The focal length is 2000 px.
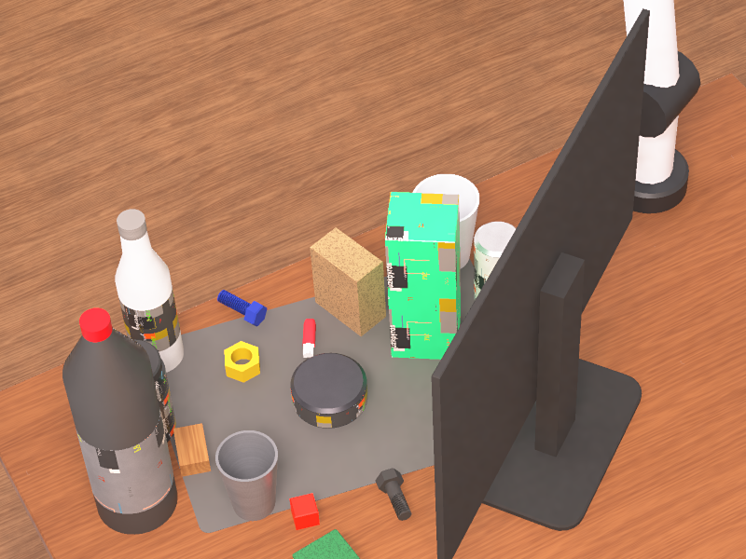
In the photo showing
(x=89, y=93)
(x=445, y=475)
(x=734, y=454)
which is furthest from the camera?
(x=89, y=93)

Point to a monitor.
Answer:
(542, 335)

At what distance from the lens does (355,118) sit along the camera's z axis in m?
3.59

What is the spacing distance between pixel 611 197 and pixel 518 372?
25.1 cm

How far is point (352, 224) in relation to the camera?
3.43 m

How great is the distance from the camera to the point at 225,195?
348.5cm

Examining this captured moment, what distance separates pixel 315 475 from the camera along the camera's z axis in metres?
2.17

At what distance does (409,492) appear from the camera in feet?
7.07

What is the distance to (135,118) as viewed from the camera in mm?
3616

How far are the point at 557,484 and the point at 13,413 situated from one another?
2.017ft

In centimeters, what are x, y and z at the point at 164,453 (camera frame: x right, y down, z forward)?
(-21.7, 18.1, 207.9)

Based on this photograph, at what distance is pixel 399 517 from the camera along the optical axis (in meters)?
2.12

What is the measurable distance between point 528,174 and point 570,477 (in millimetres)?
457

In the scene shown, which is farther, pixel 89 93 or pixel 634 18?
pixel 89 93

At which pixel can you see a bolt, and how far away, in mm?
[394, 492], 2132 mm

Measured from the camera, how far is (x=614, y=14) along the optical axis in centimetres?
374.1

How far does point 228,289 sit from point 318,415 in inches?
46.21

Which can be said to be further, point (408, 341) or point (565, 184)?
point (408, 341)

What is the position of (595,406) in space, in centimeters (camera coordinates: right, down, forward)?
(24.6, 14.1, 220.6)
